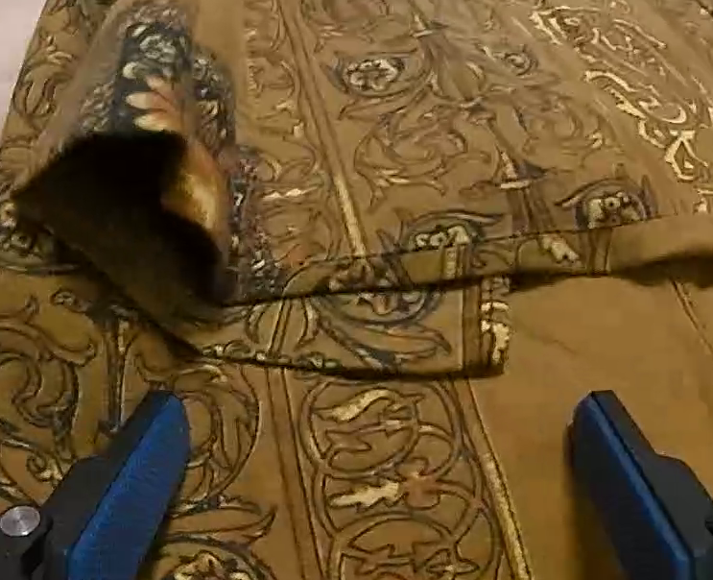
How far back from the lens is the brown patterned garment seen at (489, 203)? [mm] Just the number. 137
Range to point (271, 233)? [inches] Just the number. 5.1
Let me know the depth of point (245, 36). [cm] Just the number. 16.7
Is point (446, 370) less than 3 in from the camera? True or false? false
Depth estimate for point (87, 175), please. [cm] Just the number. 11.3
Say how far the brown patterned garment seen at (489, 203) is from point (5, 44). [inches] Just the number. 5.9
